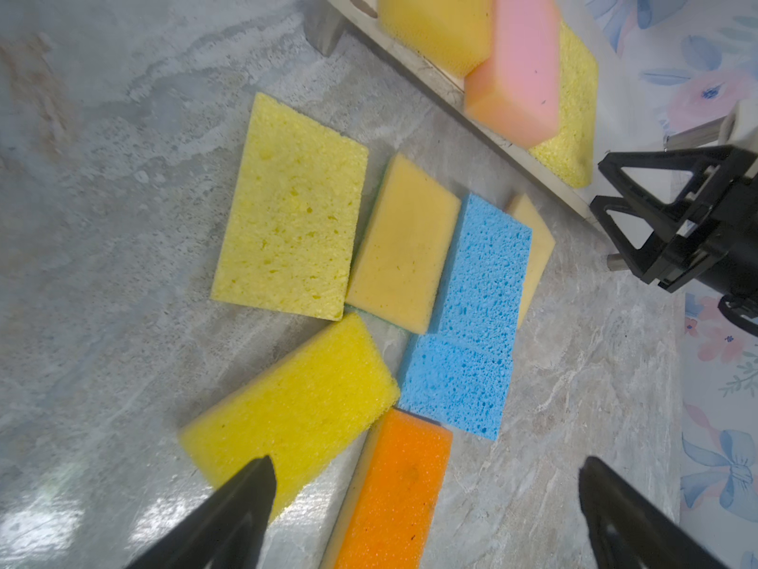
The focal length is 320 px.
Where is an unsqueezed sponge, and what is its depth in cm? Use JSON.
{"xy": [447, 28], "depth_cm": 18.6}
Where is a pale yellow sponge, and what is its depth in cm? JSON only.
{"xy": [292, 222], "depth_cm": 20.1}
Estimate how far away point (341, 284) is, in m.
0.217
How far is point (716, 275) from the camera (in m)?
0.236
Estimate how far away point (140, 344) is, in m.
0.169
